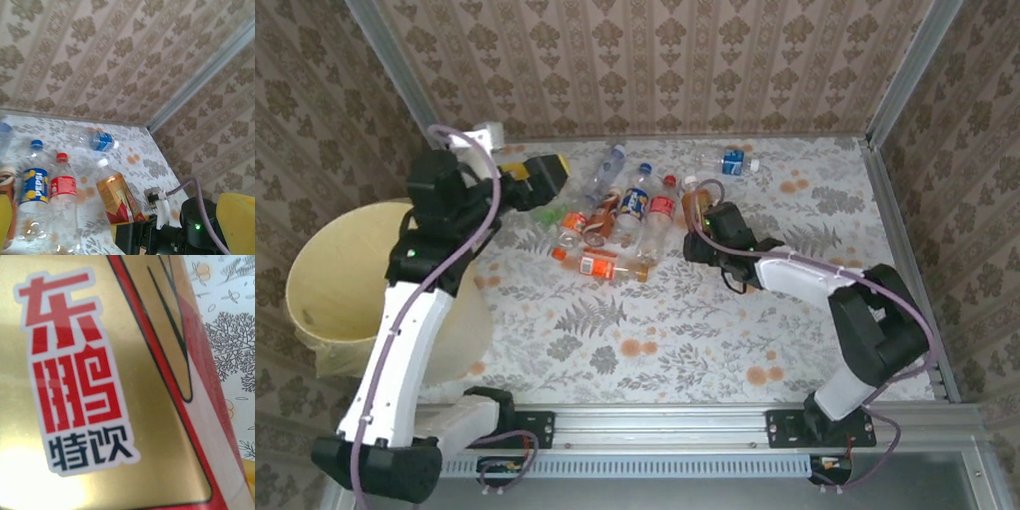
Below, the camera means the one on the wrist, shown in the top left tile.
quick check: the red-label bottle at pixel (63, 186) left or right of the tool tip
left

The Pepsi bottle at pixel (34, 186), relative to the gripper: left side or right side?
left

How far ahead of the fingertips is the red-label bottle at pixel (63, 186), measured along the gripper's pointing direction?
290 mm

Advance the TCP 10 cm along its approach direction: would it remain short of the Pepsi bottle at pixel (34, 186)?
yes

